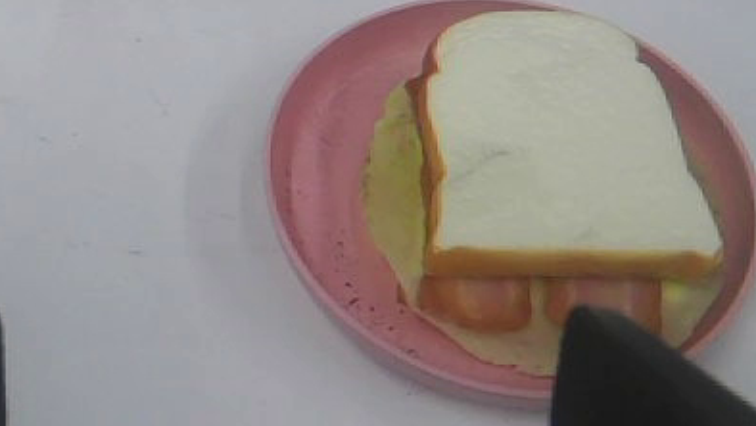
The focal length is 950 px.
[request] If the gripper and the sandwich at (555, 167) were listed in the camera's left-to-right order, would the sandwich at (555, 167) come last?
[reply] yes
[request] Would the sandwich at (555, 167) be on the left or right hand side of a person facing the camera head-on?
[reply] left
